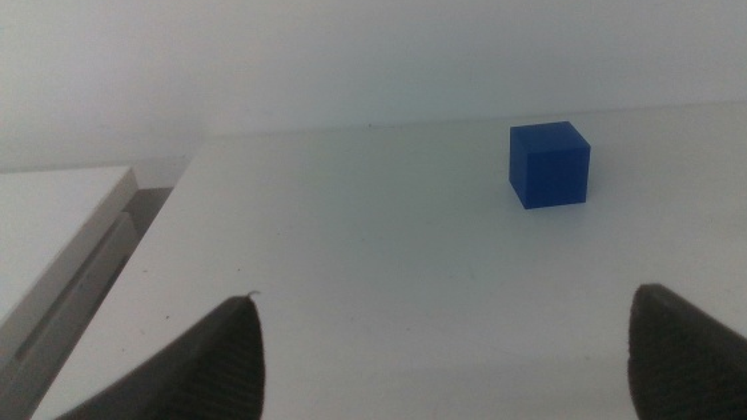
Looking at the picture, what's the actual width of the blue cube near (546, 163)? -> It measures about 6.4 centimetres.
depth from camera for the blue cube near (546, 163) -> Around 45.6 centimetres.
